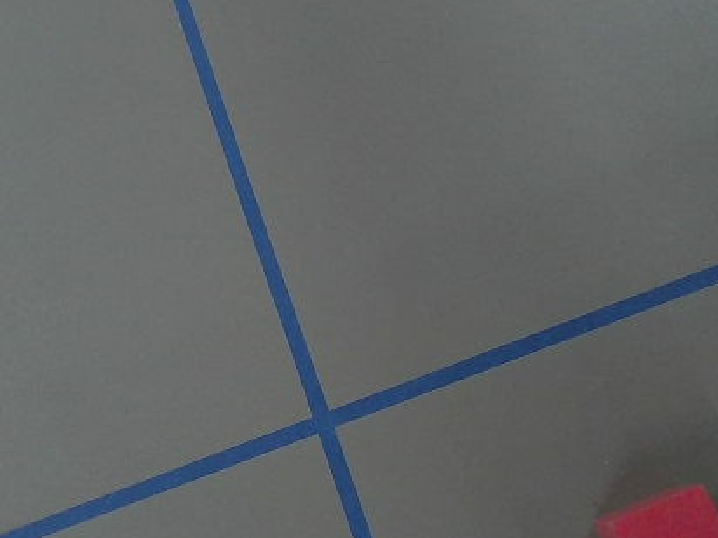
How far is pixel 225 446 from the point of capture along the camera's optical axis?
470mm

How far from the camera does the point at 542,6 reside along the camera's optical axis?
521 mm

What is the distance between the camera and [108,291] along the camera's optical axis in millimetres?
504

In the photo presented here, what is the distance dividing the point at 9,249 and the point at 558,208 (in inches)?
13.64

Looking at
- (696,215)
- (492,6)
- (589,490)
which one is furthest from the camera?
(492,6)

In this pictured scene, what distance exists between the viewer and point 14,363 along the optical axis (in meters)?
0.499

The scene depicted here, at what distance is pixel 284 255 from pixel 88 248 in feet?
0.418

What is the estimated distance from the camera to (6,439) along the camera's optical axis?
48.7 centimetres

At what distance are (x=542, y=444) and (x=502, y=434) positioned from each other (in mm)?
23

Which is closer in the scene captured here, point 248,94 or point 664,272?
point 664,272

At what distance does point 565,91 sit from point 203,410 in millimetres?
295

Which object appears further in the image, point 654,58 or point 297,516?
point 654,58

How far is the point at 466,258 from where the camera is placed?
0.483 metres

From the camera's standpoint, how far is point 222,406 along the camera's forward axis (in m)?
0.477

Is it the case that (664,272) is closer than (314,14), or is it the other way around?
(664,272)

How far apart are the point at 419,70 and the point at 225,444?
26.2cm

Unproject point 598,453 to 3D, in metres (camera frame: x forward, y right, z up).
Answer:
(0.445, 0.132, -0.102)

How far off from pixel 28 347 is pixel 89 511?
0.356 ft

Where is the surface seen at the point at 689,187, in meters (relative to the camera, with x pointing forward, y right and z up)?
(0.478, 0.195, 0.048)

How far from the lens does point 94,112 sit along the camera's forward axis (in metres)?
0.539

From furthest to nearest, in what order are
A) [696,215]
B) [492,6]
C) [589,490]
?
[492,6], [696,215], [589,490]

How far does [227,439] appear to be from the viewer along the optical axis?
1.546 feet

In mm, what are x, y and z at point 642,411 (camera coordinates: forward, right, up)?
(448, 157, -79)
